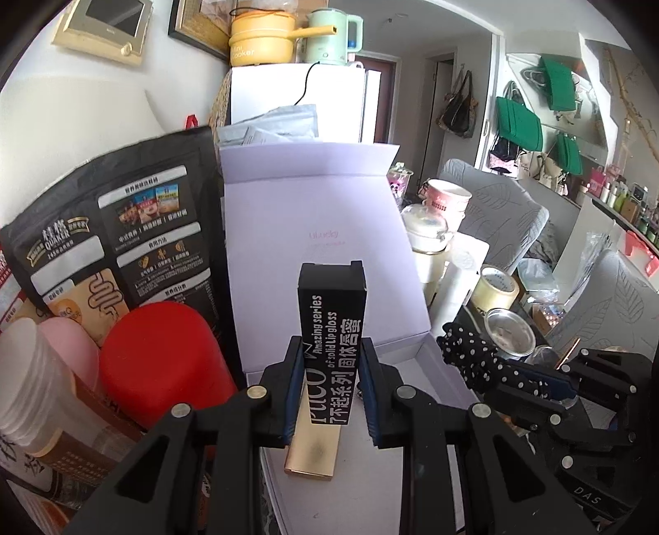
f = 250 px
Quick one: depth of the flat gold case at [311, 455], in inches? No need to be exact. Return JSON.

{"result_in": 7}

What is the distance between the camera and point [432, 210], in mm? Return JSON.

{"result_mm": 333}

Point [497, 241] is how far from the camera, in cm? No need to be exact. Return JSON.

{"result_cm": 55}

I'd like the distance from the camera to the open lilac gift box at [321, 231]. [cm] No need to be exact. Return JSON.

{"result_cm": 29}

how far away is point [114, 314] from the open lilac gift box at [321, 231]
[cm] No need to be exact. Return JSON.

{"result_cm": 24}

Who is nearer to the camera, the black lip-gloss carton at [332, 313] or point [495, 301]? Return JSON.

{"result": "black lip-gloss carton at [332, 313]"}

